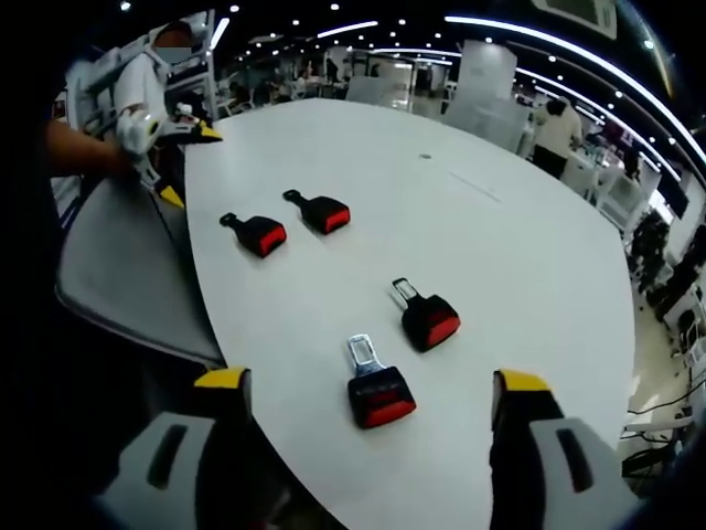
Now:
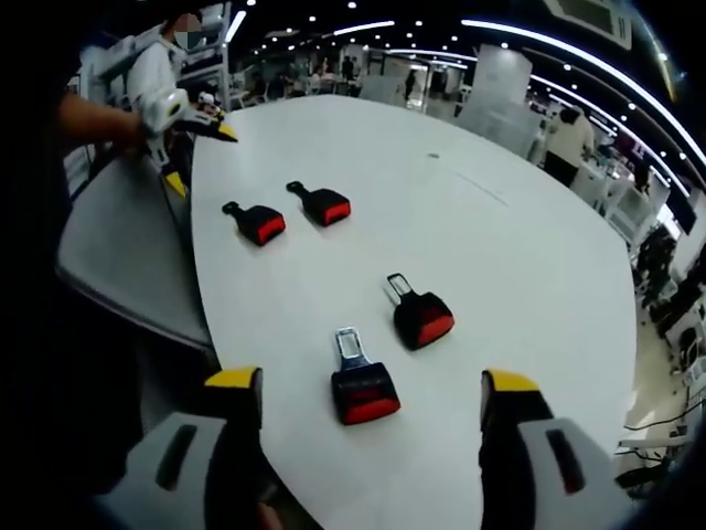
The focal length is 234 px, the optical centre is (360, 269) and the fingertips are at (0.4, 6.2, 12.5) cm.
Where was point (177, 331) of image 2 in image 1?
[184, 349]
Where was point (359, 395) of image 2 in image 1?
[376, 400]
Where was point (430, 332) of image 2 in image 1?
[438, 334]
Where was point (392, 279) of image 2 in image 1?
[397, 284]
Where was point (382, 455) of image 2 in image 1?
[396, 456]
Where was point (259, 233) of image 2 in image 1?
[261, 244]
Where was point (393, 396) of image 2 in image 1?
[409, 399]
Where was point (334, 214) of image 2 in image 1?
[334, 222]
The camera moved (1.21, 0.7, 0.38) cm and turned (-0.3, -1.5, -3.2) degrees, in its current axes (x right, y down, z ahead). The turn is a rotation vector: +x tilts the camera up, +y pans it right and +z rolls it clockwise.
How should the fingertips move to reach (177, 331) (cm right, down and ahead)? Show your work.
In image 1: (184, 349)
Lens distortion: too large to triangulate
Estimated depth ≈ 17.1 cm
Right of the camera ≈ -18.0 cm
Down from the camera ≈ 6.1 cm
From the fingertips = (right, down, depth) − fingertips = (-18.0, 6.1, 17.1) − (0.4, 6.2, 12.5) = (-18.4, -0.1, 4.6) cm
Would closing now pinch that exact spot? no
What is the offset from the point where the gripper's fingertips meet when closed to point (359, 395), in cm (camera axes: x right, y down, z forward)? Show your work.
In image 1: (376, 400)
Lens distortion: too large to triangulate
Estimated depth ≈ 15.9 cm
Right of the camera ≈ -0.1 cm
Down from the camera ≈ 9.5 cm
From the fingertips = (right, down, depth) − fingertips = (-0.1, 9.5, 15.9) − (0.4, 6.2, 12.5) = (-0.5, 3.3, 3.4) cm
Would closing now pinch that exact spot? no
